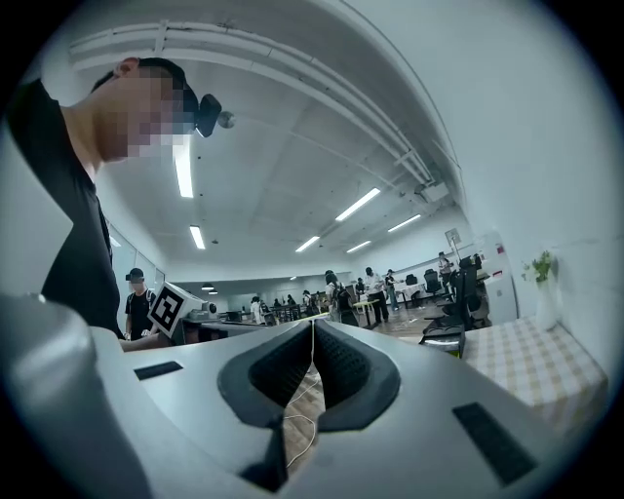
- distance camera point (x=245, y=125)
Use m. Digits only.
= 1.85
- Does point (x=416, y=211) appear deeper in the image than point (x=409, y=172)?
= Yes
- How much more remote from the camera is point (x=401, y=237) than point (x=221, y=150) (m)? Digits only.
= 3.34
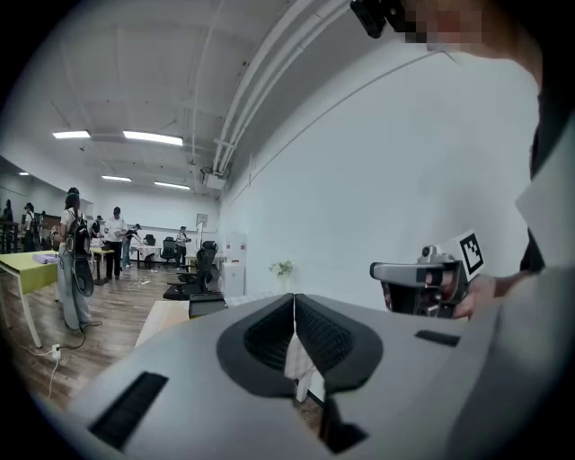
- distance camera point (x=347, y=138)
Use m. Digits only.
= 0.68
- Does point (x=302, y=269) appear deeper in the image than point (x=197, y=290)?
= No
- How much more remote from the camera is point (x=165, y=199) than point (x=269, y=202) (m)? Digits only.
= 2.77
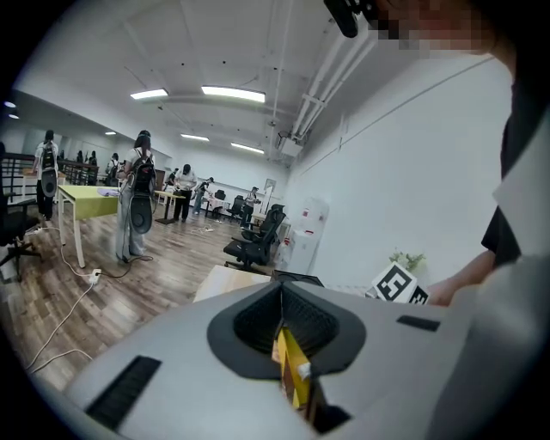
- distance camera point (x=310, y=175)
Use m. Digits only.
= 2.57
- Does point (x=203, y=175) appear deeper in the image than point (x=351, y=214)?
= Yes
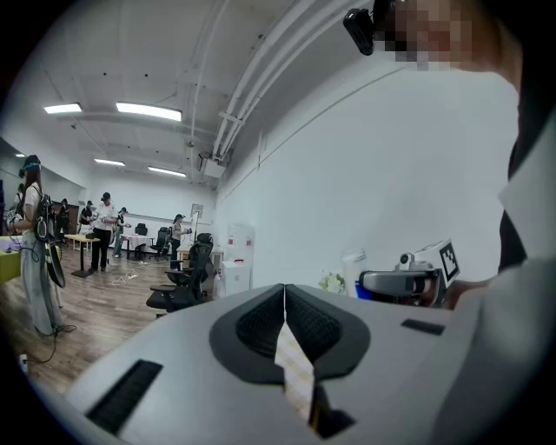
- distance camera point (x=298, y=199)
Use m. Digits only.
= 0.96
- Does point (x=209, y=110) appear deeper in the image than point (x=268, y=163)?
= Yes
